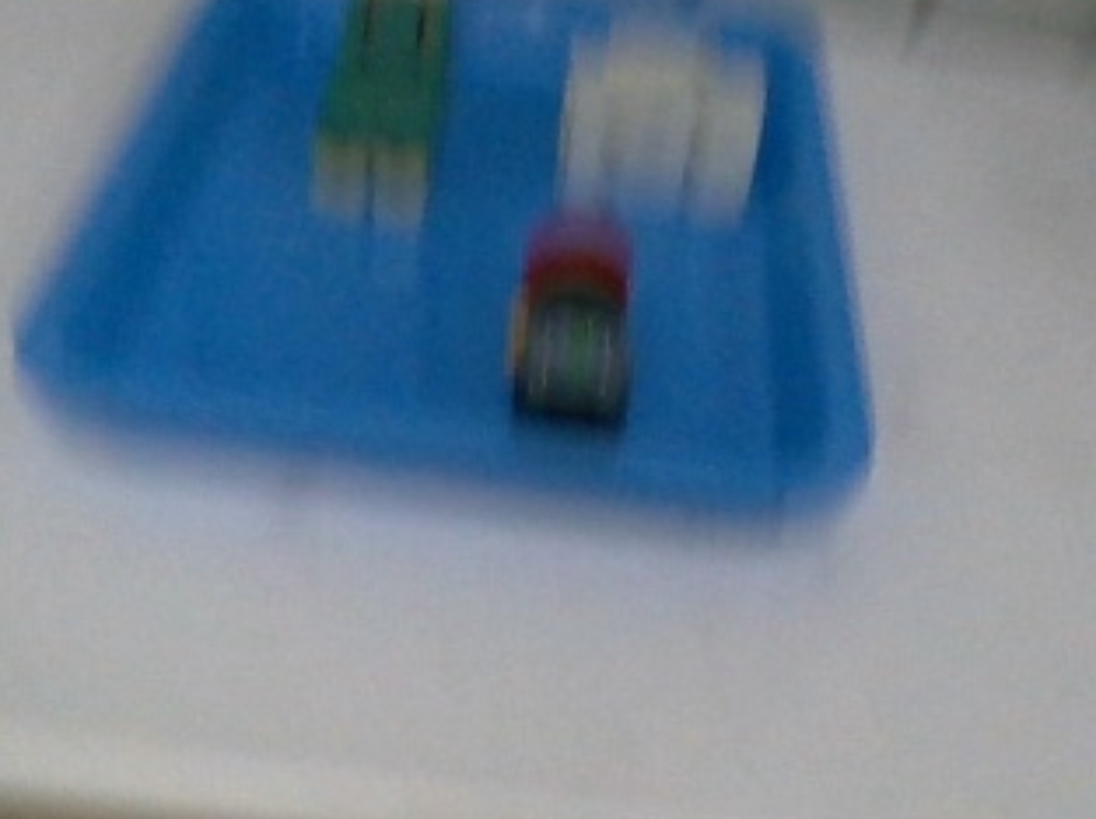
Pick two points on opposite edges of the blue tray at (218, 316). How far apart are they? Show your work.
True size ≈ 26.0 cm
Edge pixels: (122, 151), (848, 265)
Size in pixels = √((848 - 122)² + (265 - 151)²) = 735 px
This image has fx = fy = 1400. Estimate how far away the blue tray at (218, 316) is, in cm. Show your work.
Distance = focal length · true size / size in pixels = 1400 · 26.0 / 735 = 49.5 cm
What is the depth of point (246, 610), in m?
0.403
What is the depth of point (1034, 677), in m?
0.414
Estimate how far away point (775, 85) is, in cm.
58.1
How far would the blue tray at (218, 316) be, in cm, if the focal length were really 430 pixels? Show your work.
Distance = focal length · true size / size in pixels = 430 · 26.0 / 735 = 15.2 cm
